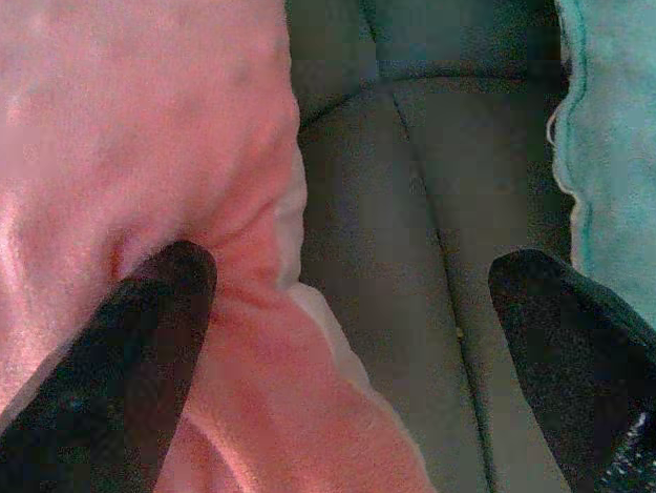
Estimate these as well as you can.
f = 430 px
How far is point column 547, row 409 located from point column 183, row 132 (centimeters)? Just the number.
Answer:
9.7
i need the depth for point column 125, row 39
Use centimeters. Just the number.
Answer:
10.1
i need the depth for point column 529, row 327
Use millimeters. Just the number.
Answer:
86
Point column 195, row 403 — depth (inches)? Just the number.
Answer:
3.6
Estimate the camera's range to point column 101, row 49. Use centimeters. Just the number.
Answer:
9.9
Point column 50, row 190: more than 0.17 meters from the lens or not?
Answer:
No.
